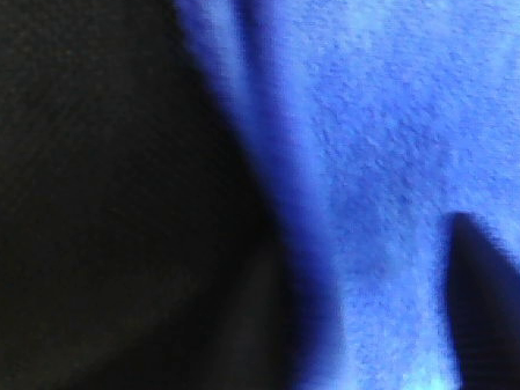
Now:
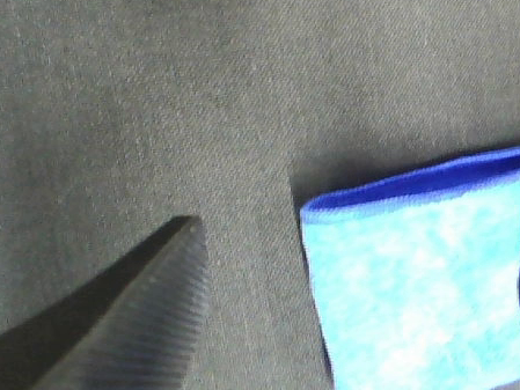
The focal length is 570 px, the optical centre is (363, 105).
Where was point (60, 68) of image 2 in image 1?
out of view
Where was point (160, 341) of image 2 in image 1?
on the gripper
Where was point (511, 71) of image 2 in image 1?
out of view
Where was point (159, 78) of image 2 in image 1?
out of view
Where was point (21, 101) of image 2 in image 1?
out of view
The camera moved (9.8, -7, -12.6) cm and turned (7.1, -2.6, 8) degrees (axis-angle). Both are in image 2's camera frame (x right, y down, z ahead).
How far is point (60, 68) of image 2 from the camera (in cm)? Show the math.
Same point in image 1: out of view, so can't triangulate
Estimated depth ~ 23.1 cm
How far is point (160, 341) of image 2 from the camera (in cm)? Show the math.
Same point in image 1: it moves with the camera, so can't triangulate
Estimated depth ~ 9.5 cm
